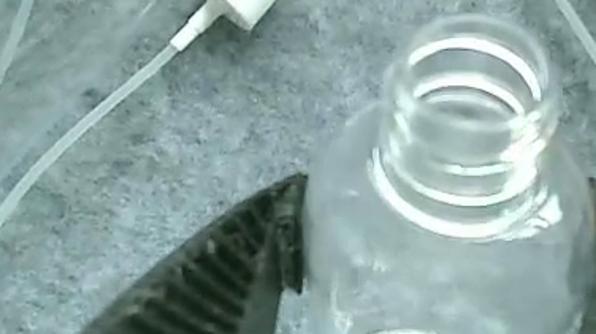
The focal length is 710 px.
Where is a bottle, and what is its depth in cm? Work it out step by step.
Position in the image: (449, 209)
Edge pixels: (305, 229), (595, 229)
Span in pixels = 595 − 305 = 290 px
Physical span ≈ 4.6 cm
Distance from the camera = focal length × physical span ÷ span in pixels = 710 × 4.6 ÷ 290 = 11.3 cm
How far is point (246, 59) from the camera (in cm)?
20.9
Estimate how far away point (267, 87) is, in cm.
20.7
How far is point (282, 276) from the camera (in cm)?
11.6
